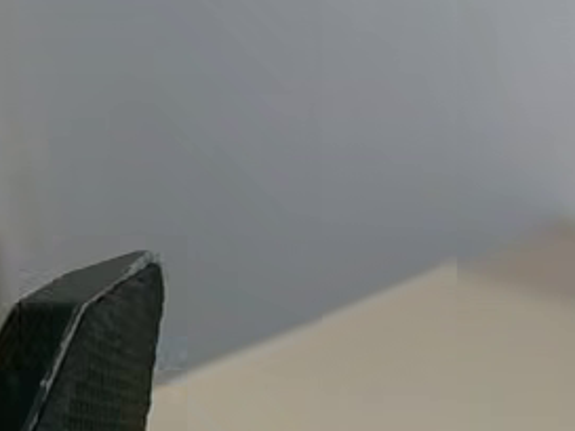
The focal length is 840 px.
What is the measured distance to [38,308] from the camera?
0.260 ft

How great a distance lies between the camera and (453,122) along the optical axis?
807 mm

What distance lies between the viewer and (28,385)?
68 mm

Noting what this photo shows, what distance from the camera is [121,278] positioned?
90 millimetres

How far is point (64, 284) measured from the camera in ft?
0.288

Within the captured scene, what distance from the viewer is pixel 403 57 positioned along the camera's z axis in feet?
2.712

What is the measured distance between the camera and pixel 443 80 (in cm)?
80.3
